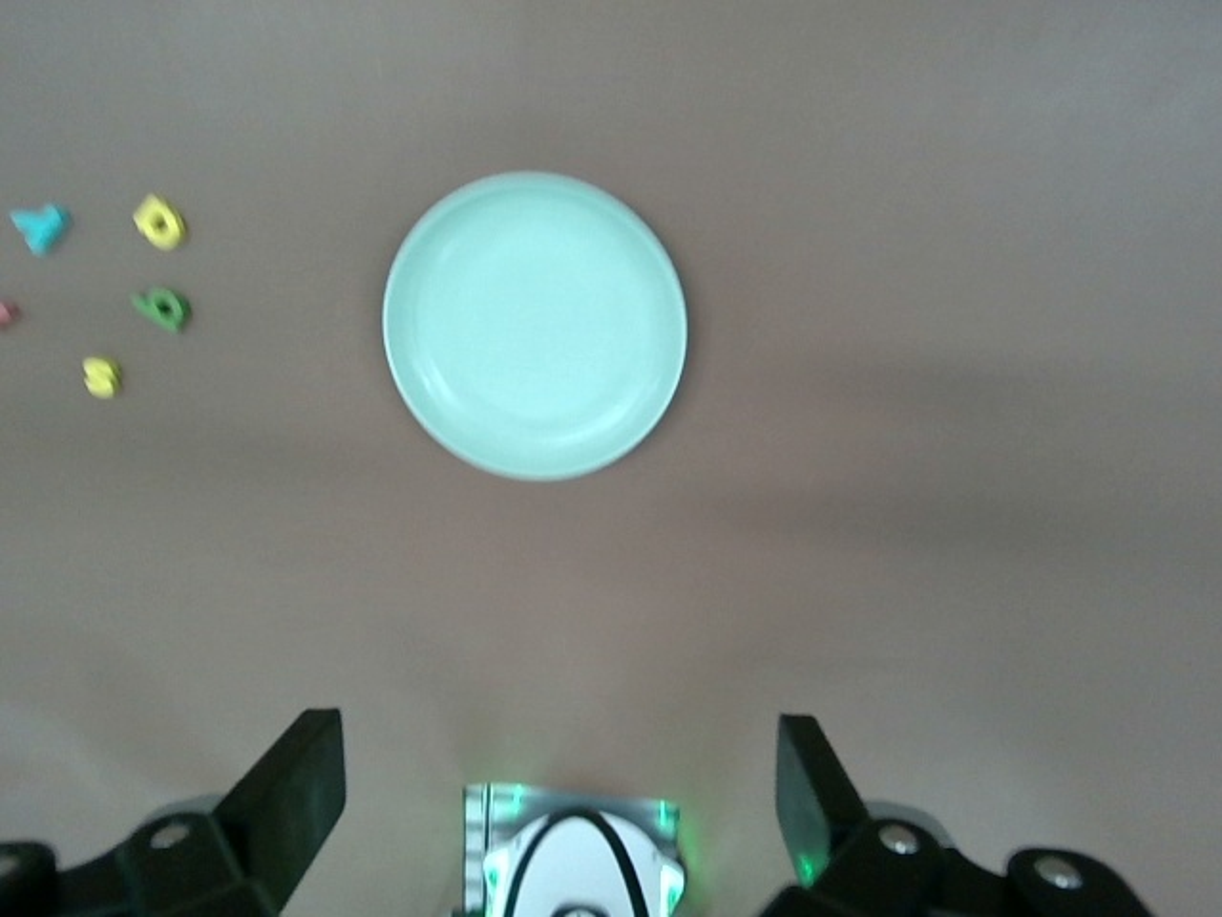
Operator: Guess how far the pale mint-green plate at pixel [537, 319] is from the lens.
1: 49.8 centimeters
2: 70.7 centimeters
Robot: 1
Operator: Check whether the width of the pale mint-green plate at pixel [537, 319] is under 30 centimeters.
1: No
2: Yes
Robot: 2
